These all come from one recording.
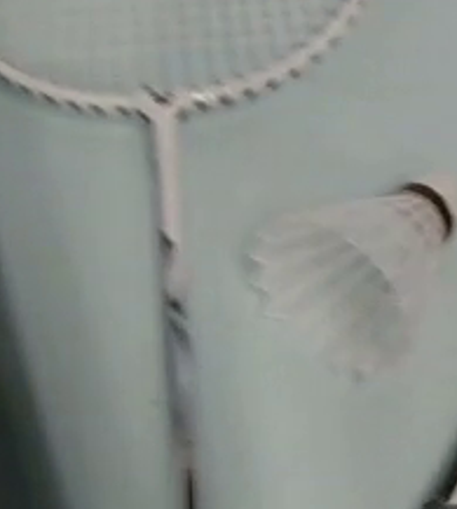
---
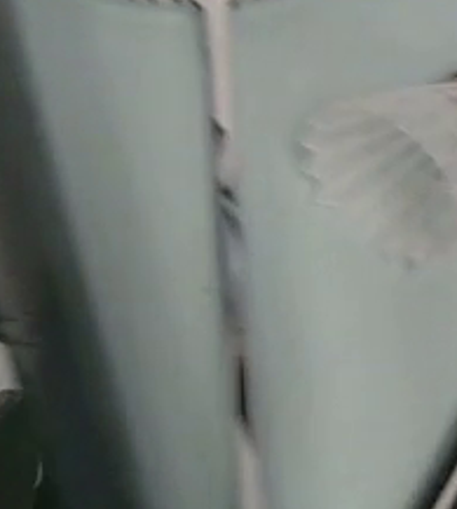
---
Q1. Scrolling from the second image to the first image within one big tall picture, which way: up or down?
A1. Up.

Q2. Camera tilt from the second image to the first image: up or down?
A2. Up.

